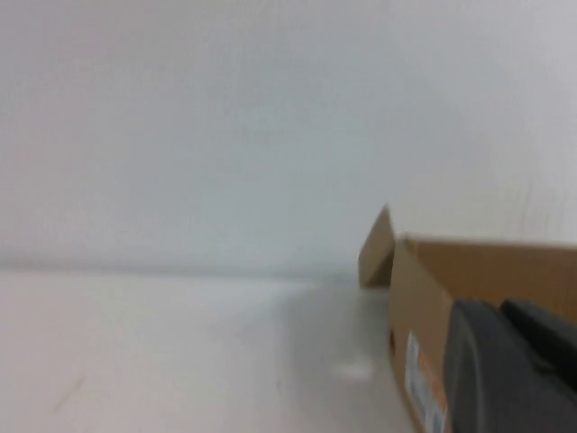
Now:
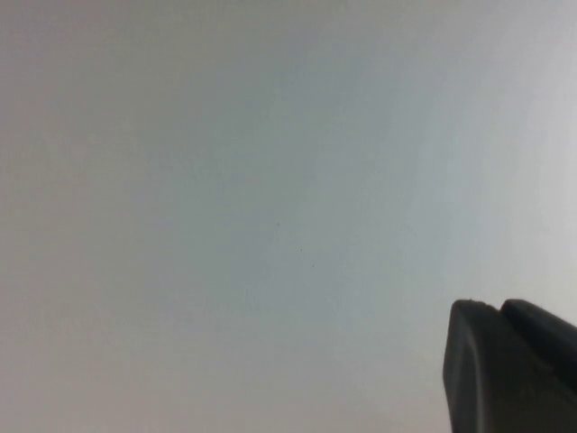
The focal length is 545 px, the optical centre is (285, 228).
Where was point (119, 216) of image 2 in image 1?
out of view
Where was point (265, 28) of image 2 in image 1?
out of view
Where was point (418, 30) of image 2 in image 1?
out of view
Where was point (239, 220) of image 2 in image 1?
out of view
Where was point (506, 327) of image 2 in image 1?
on the gripper
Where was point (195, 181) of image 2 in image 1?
out of view
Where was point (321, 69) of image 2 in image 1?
out of view
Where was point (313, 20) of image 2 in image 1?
out of view
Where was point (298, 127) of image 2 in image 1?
out of view
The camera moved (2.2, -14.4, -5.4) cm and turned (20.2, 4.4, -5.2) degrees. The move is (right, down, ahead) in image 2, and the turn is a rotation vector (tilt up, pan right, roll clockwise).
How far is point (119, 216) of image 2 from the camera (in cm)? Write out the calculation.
Same point in image 1: out of view, so can't triangulate
Depth: about 41.6 cm
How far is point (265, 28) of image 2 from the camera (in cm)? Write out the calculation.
Same point in image 1: out of view, so can't triangulate
Depth: about 39.7 cm
